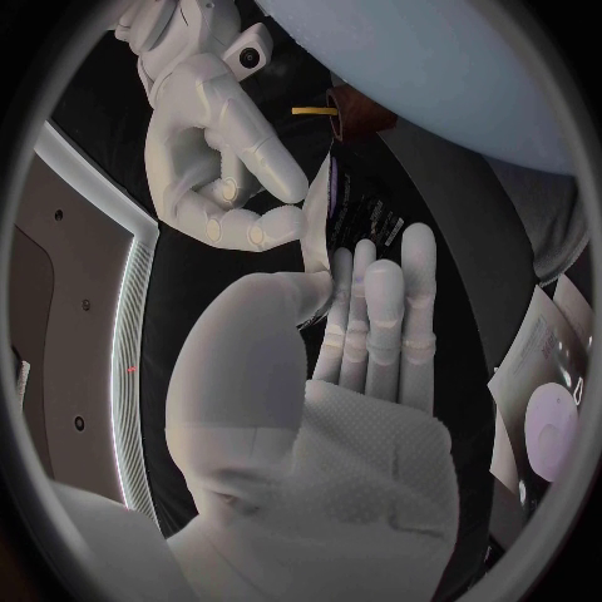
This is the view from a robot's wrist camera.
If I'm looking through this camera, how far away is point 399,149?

24.3 cm

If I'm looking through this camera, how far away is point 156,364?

76.6 cm

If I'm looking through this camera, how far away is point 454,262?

19.8 cm

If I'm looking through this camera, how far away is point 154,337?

82.3 cm

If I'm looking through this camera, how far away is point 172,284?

86.2 cm

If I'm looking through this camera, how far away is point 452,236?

19.1 cm

